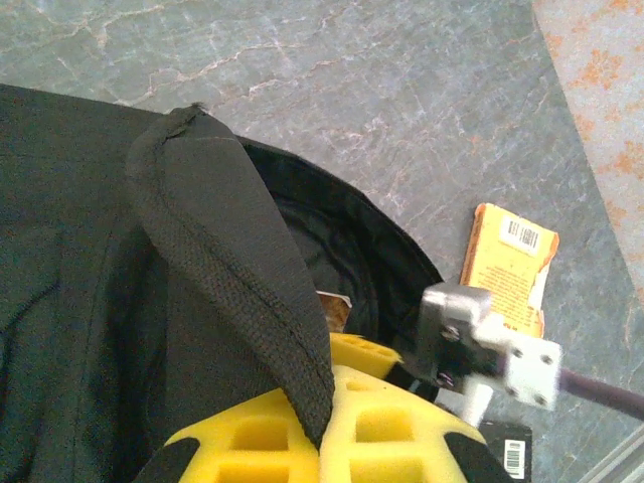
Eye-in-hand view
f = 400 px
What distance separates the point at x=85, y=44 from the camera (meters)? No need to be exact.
0.34 meters

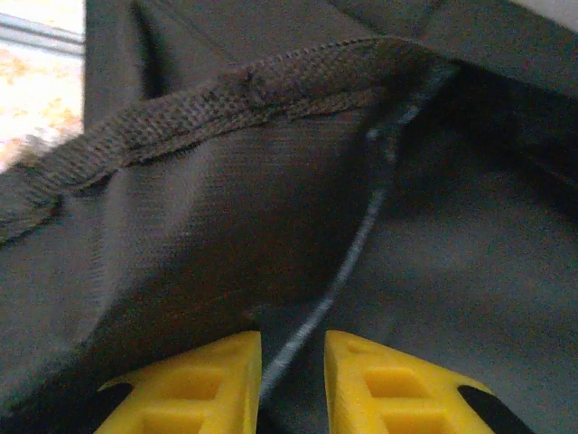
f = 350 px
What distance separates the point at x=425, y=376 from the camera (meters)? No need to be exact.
0.07 meters

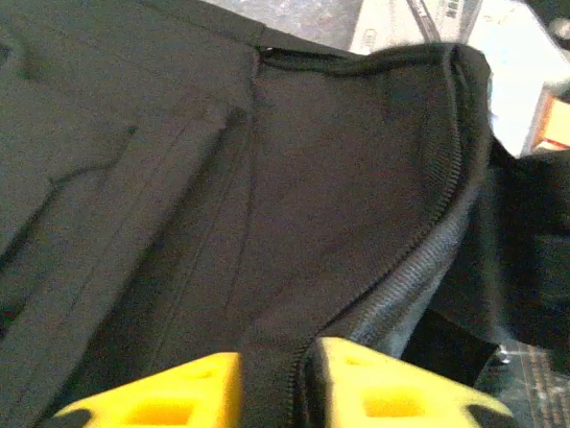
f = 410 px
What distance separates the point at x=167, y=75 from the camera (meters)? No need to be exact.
0.26 meters

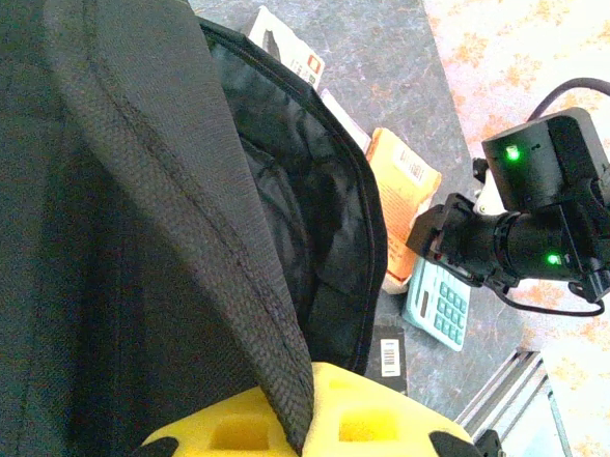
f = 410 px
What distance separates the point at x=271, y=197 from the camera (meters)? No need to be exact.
0.32 meters

